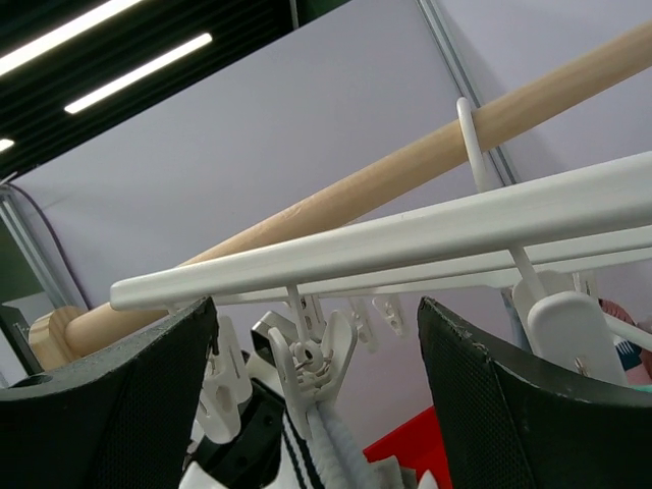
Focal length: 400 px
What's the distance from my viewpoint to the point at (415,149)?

259 mm.

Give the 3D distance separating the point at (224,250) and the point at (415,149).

143 mm.

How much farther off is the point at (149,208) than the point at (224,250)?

593 mm.

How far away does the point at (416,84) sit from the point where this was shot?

851 mm.

